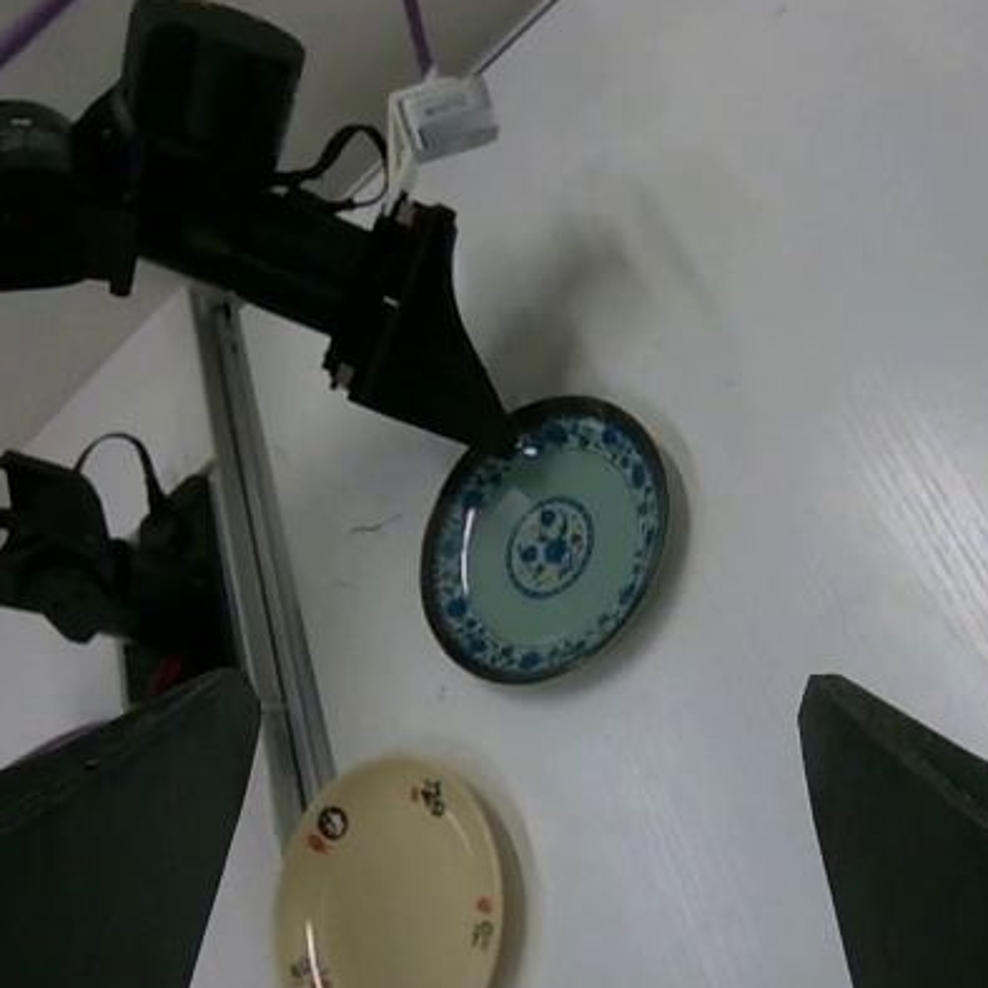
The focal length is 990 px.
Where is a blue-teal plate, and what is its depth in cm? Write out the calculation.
Location: (545, 537)
Edges: (478, 672), (611, 407)
Size in pixels = sqrt((611 - 478)^2 + (672 - 407)^2) = 297 px
Physical size ≈ 14.7 cm
Depth = focal length * physical size / size in pixels = 990 * 14.7 / 297 = 49.0 cm
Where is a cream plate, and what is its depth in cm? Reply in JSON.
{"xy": [387, 901], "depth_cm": 49.1}
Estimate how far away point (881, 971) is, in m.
0.11
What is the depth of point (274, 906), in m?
0.51
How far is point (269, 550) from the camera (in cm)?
63.5
